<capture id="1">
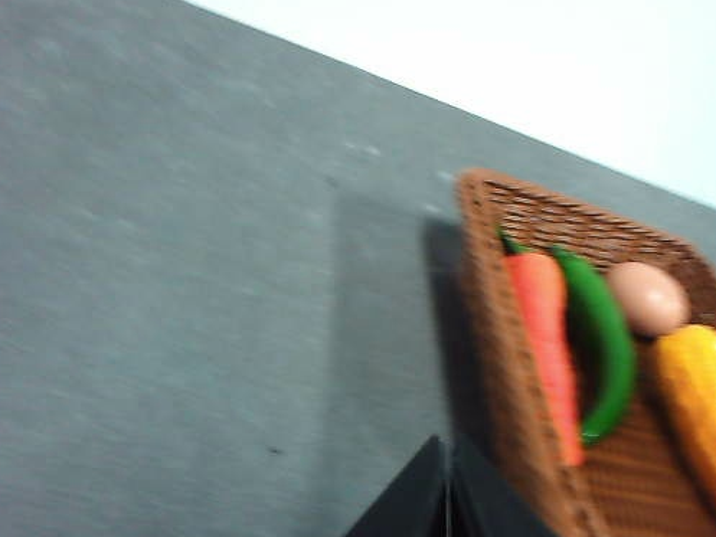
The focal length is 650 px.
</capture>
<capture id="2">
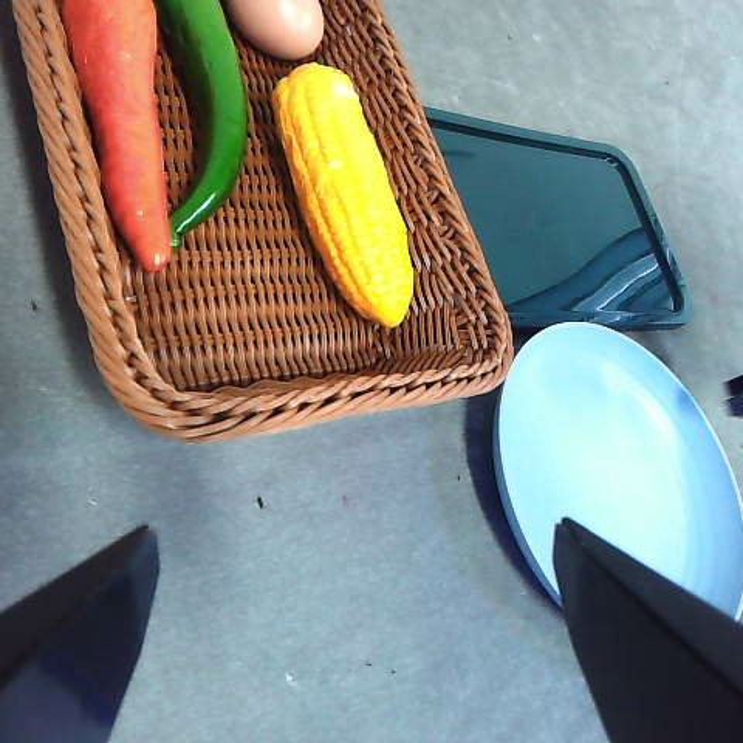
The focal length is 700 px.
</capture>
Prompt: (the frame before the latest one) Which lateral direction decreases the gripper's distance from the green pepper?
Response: Right.

